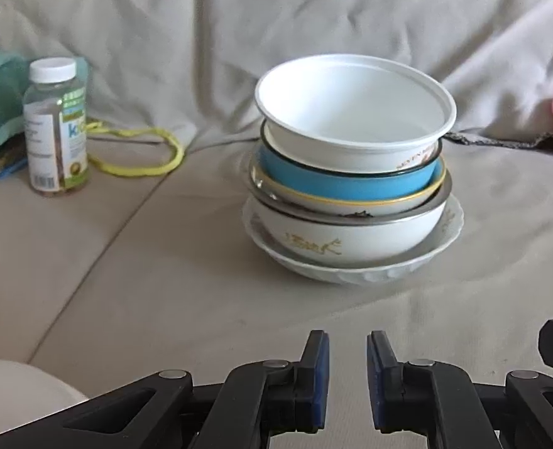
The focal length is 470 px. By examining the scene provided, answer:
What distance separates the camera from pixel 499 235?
0.413 m

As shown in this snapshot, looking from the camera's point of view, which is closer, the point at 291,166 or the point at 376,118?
the point at 291,166

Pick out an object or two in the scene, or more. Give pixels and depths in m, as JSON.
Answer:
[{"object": "shallow white plate", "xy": [354, 263], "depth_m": 0.336}]

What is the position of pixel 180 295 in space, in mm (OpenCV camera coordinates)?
(-78, 56, 372)

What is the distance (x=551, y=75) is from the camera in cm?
61.7

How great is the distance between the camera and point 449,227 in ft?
1.201

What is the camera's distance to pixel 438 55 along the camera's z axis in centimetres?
64.0

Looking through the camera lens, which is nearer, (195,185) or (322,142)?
(322,142)

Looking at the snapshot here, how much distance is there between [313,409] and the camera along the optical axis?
0.097m

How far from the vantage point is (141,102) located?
751 mm

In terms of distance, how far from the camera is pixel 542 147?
2.069 ft

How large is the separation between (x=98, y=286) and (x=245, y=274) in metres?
0.137

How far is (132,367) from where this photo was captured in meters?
0.308

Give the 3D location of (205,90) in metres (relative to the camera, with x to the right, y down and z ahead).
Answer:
(-0.118, -0.215, 0.735)

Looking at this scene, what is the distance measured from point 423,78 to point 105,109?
0.582 meters

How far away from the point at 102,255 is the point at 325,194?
255 mm

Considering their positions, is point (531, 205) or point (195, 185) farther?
point (195, 185)

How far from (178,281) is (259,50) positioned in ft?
1.411
